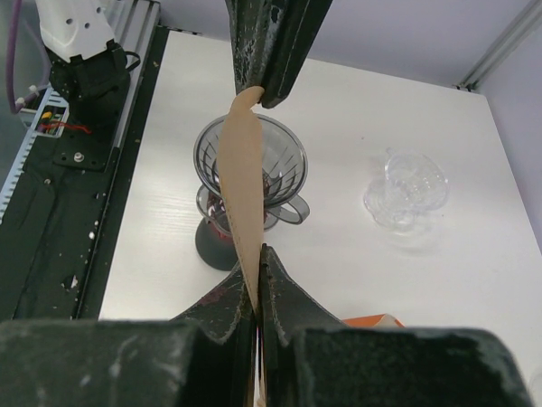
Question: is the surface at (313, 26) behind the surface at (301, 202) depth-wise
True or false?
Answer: False.

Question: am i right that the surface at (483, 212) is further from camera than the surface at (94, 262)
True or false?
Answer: True.

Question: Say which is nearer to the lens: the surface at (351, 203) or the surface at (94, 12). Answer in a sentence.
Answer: The surface at (94, 12) sits closer.

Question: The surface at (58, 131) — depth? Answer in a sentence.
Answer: The depth is 523 millimetres.

